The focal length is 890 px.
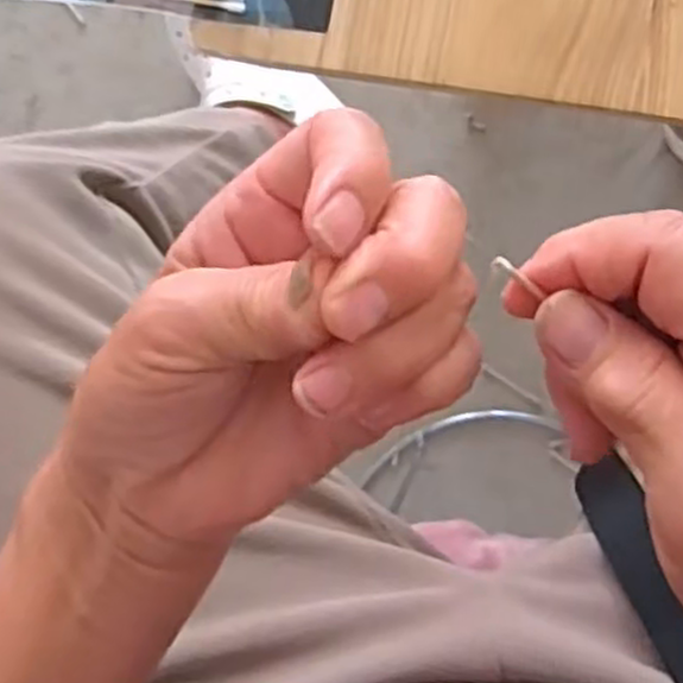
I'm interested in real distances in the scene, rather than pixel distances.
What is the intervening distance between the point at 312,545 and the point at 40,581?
187 millimetres

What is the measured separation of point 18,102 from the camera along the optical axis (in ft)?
3.249

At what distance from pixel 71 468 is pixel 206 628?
16.8cm

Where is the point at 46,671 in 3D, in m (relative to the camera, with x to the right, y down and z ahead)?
(-0.077, 0.088, 0.283)

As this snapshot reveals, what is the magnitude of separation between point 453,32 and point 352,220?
0.251m

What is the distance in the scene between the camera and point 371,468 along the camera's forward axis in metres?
0.949

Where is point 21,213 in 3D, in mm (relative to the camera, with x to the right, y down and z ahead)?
(-157, -69, 484)

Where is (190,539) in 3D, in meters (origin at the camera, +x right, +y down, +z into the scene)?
(-0.039, 0.053, 0.275)

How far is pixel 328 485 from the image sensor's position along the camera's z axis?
0.475 metres

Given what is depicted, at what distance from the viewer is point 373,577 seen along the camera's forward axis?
44.0cm

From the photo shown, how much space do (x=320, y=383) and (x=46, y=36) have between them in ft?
2.902

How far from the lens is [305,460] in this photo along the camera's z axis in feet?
0.860

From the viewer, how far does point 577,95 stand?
0.411 m

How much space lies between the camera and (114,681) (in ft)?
0.951

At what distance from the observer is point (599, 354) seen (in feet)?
0.683

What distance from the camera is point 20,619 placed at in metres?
0.282
